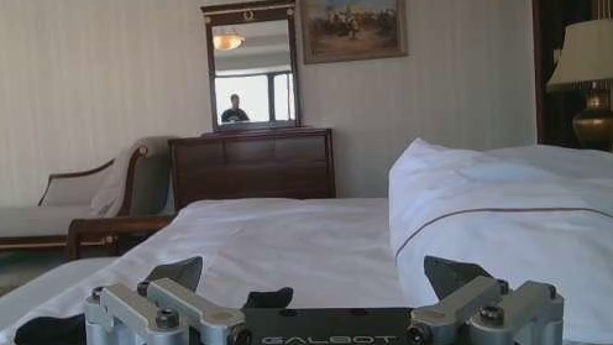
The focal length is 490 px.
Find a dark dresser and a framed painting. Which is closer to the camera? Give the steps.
Dark dresser: pixel (267, 163), depth ≈ 337.7 cm
Framed painting: pixel (352, 19), depth ≈ 372.0 cm
Compare the depths: 337.7 < 372.0
Answer: dark dresser
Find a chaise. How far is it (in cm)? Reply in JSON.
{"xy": [130, 186], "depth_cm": 322.3}
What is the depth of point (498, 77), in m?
3.662
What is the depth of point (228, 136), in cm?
338.9
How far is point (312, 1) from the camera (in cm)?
373.7
